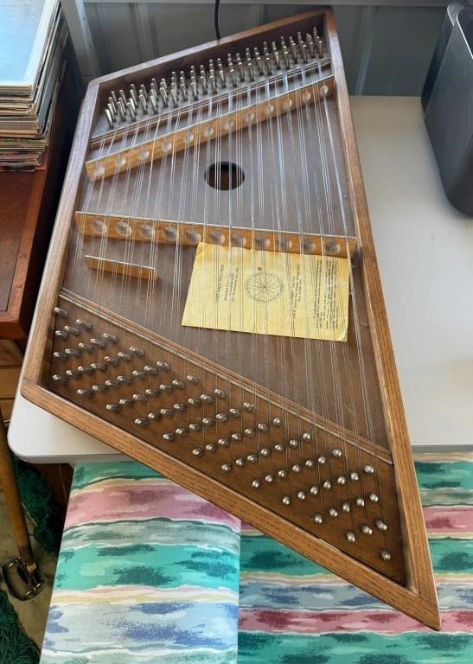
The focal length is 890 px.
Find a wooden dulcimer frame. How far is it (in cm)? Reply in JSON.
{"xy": [190, 380], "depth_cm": 133.6}
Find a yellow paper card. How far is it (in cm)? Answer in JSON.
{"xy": [269, 292], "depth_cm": 142.4}
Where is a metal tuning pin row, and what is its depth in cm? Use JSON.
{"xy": [214, 78], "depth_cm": 164.7}
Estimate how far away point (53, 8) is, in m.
1.680
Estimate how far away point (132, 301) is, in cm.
139.8
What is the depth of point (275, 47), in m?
1.700
